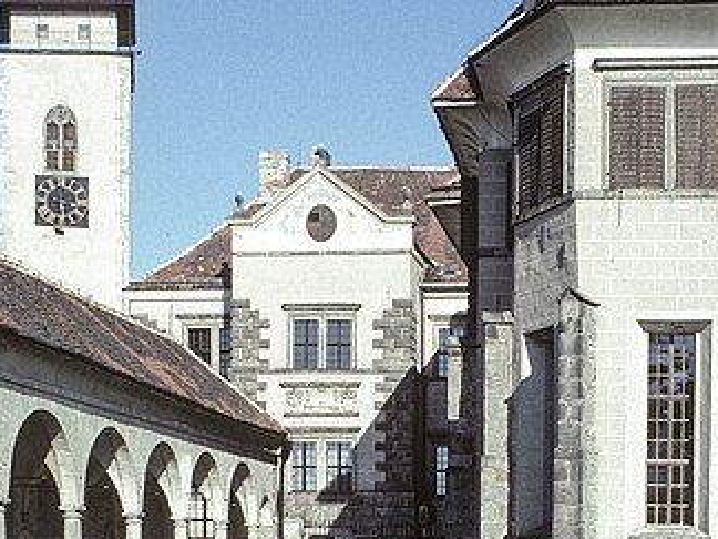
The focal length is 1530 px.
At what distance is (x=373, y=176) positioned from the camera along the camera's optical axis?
59.5 meters

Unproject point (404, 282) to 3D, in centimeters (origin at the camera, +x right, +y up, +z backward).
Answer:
(152, -44, -5092)

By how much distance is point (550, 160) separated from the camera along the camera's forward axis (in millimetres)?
30385

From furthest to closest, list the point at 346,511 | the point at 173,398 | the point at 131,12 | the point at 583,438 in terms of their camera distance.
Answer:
the point at 131,12 → the point at 346,511 → the point at 173,398 → the point at 583,438

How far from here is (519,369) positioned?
31625mm

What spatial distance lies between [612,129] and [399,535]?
24.1 m

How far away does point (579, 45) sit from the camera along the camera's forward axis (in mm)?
29491

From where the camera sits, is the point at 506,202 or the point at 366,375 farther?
the point at 366,375

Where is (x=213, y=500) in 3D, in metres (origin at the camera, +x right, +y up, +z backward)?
(-3.85, -6.13, -40.94)

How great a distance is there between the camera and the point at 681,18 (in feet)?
95.7

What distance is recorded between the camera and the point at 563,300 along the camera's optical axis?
95.5ft

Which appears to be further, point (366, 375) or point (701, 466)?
point (366, 375)

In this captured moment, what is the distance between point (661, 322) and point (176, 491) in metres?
13.6

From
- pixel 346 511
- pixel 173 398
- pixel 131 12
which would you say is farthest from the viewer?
pixel 131 12

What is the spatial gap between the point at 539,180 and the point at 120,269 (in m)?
33.2

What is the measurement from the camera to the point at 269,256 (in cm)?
5163

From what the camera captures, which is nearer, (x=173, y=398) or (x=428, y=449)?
(x=173, y=398)

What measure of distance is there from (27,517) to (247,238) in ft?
52.5

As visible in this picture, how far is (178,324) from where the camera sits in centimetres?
5484

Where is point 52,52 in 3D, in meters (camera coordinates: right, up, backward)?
(-12.40, 8.79, -62.52)

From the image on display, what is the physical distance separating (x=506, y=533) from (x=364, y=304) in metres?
20.7

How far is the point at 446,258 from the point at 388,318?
5.70 meters

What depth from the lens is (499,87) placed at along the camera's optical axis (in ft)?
109
